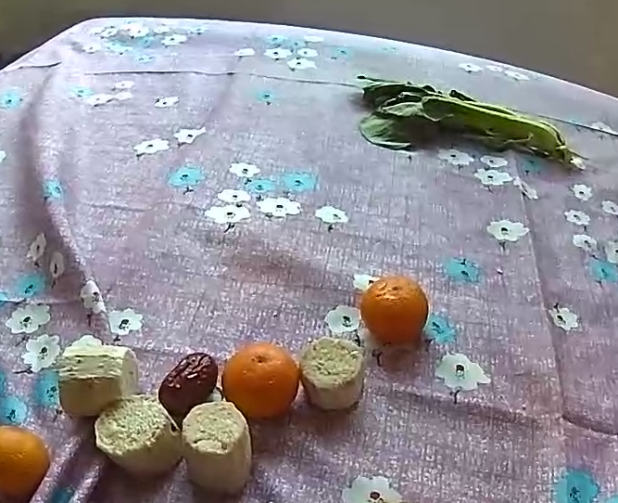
quick q: the spot at pixel <122, 415> farther from cam than the spot at pixel <359, 302>?
A: No B: Yes
A
How far does the spot at pixel <477, 473> lie from the point of view of this shot?
A: 231 millimeters B: 457 millimeters C: 906 millimeters
A
Is the spot at pixel <386, 214> less than 200 millimeters away from where the picture was taken?
A: No B: Yes
A
I need to know if the spot at pixel <121, 279> is closer than 560 millimeters to the camera.
A: No B: Yes
B
How far are the spot at pixel <477, 473> and the spot at pixel <121, 279> from each other?
A: 215 millimeters B: 112 millimeters
A
